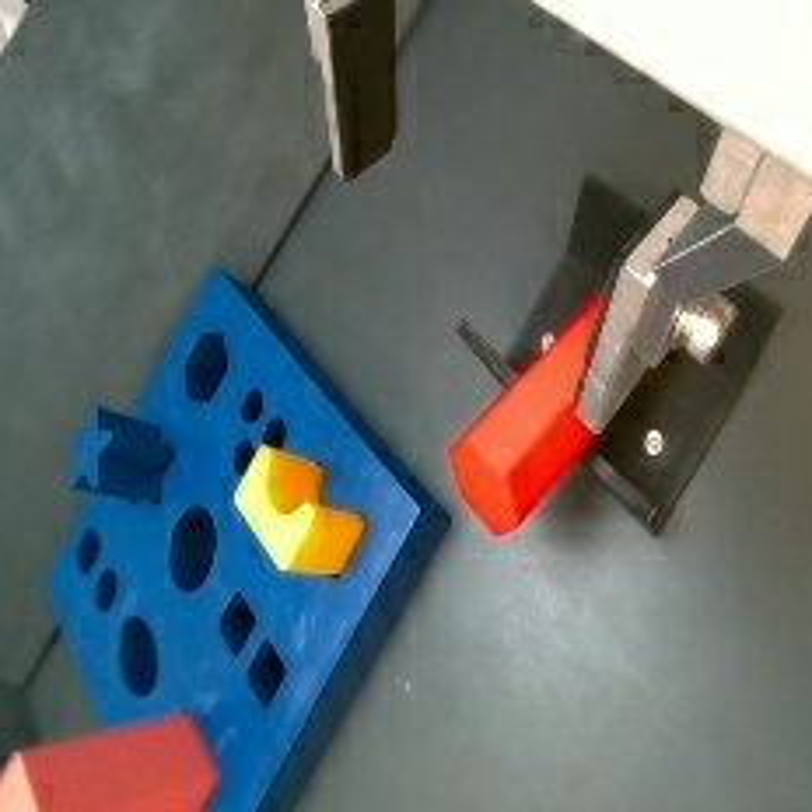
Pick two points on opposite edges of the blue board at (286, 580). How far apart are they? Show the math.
Physical size ≈ 19.4 cm
Opposite edges: (144, 501), (386, 635)
Size in pixels = sqrt((386 - 144)^2 + (635 - 501)^2) = 277 px
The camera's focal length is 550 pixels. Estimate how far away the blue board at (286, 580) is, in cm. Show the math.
Depth = focal length * physical size / size in pixels = 550 * 19.4 / 277 = 38.5 cm
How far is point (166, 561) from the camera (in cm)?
37.6
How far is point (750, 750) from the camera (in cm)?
26.7
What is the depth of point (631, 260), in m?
0.105
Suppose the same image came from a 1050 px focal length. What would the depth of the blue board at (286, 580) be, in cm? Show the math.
Depth = focal length * physical size / size in pixels = 1050 * 19.4 / 277 = 73.5 cm
